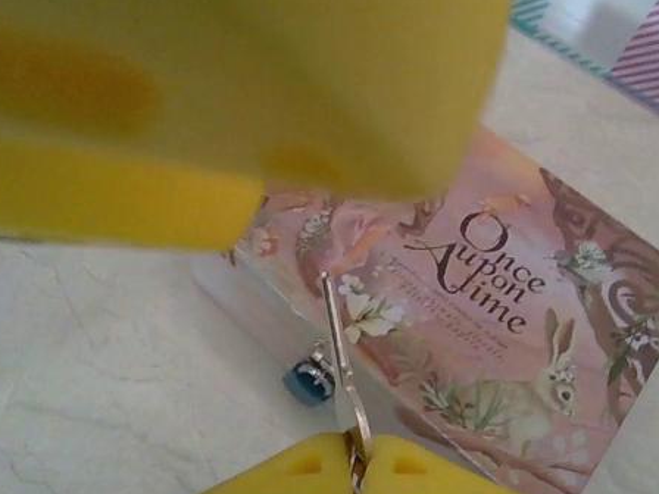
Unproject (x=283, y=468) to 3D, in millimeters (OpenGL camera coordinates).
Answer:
(-6, -30, -79)

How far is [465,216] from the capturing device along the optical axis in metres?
0.322

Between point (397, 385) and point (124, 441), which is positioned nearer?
point (397, 385)

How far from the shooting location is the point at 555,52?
1.948ft

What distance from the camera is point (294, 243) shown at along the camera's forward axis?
297mm

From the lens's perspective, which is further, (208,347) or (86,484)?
(208,347)

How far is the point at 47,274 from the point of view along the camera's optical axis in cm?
36.2

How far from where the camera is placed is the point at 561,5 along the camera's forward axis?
0.563 meters

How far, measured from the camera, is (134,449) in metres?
0.312

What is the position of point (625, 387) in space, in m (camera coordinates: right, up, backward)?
(0.145, -0.069, -0.275)

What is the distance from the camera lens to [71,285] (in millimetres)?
360

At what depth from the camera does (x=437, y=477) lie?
0.075 m

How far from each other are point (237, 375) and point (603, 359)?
0.201m

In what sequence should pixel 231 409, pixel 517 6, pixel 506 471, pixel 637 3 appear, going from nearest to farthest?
pixel 506 471 < pixel 231 409 < pixel 637 3 < pixel 517 6

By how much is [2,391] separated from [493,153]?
313 millimetres

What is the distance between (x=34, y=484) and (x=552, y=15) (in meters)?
0.586

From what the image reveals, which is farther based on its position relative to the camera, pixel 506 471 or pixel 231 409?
pixel 231 409

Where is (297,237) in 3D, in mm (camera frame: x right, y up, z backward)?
(-16, 5, -299)

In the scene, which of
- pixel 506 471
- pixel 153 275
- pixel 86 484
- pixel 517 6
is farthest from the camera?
pixel 517 6

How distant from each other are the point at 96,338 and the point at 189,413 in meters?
0.073

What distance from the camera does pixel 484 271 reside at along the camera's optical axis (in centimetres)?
30.3

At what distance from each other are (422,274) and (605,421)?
4.35 inches

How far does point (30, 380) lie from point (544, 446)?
273 millimetres
